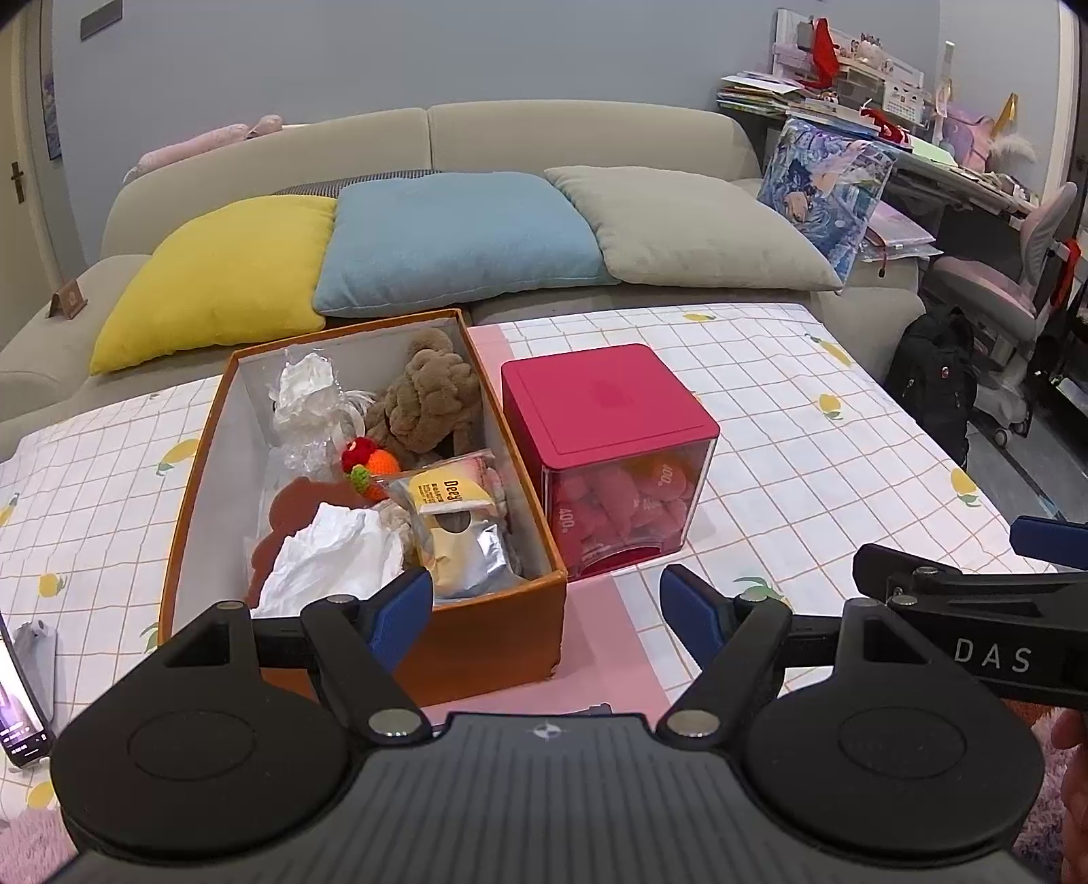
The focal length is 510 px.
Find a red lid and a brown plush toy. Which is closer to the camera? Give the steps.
Red lid: pixel (610, 403), depth ≈ 32.2 cm
Brown plush toy: pixel (432, 403), depth ≈ 36.7 cm
Depths: 32.2 < 36.7
Closer: red lid
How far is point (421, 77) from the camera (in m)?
1.10
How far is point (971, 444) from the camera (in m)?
1.09
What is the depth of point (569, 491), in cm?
30.2
